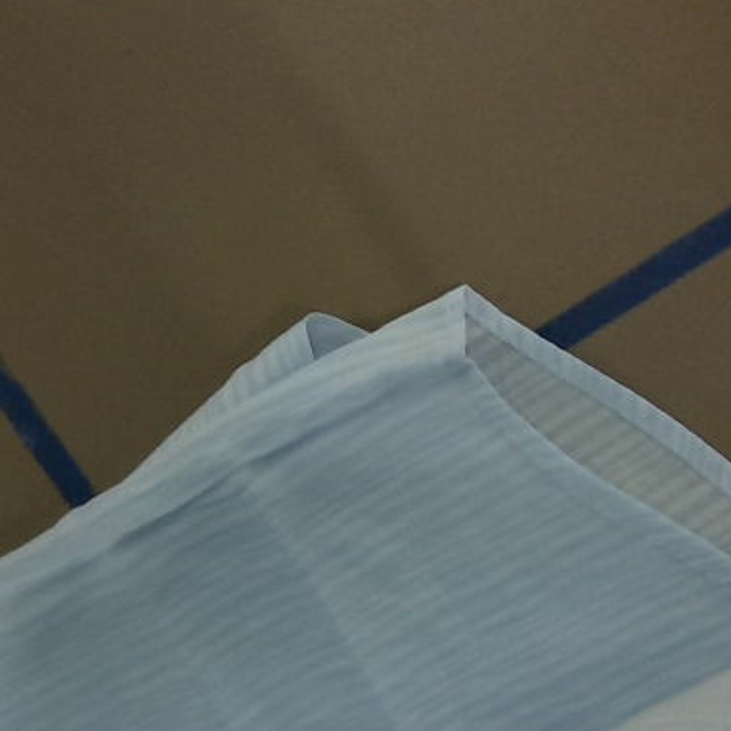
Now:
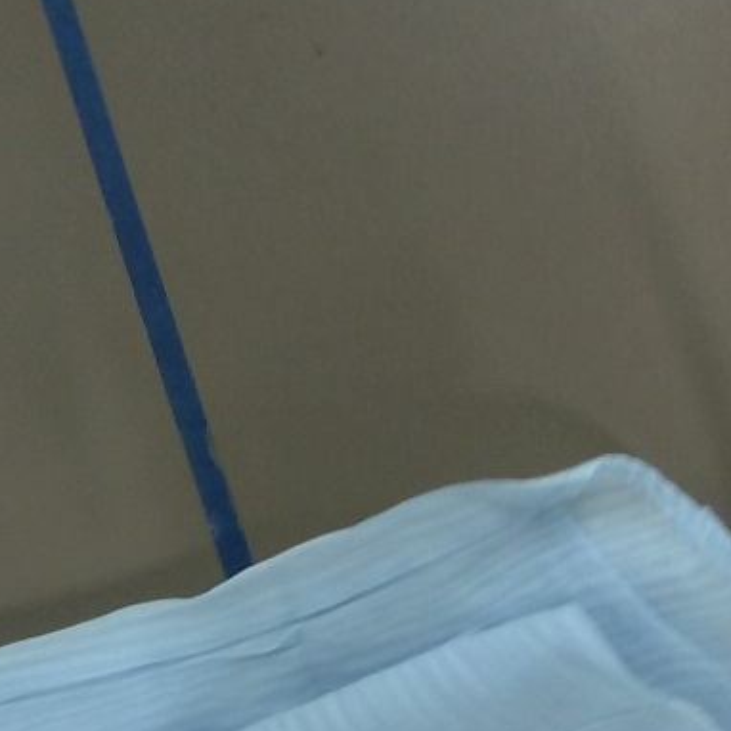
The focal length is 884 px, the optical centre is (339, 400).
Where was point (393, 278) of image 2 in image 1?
[123, 150]
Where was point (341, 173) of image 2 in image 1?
[44, 61]
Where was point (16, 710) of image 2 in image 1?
out of view
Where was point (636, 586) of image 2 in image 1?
[419, 370]
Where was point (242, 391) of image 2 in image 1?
[13, 300]
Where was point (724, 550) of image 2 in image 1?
[488, 315]
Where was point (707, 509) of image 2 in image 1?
[464, 283]
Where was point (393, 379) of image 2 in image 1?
[152, 247]
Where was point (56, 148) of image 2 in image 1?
out of view
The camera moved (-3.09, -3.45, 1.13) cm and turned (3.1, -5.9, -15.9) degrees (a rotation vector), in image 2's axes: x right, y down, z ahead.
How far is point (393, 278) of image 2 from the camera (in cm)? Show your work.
Match in image 1: (123, 150)
Lens distortion: small
Without the rotation = (123, 150) rotated by (-3.1, 5.9, 15.9) degrees = (286, 168)
Parallax in y = 168 - 278 = -110 px
Pixels from centre = 168 - 400 = -232 px
Depth = (focal length * move down - pixels from centre * move ahead) / parallax = (884 * (-3.45) - (-232) * 1.13) / (-110) = (-3049.8 - (-262.16)) / (-110) = -2787.64 / (-110) = 25.3 cm
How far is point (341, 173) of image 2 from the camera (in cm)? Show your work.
Match in image 1: (44, 61)
Lens distortion: small
Without the rotation = (44, 61) rotated by (-3.1, 5.9, 15.9) degrees = (238, 69)
Parallax in y = 69 - 173 = -104 px
Pixels from centre = 69 - 400 = -331 px
Depth = (focal length * move down - pixels from centre * move ahead) / parallax = (884 * (-3.45) - (-331) * 1.13) / (-104) = (-3049.8 - (-374.03)) / (-104) = -2675.77 / (-104) = 25.7 cm
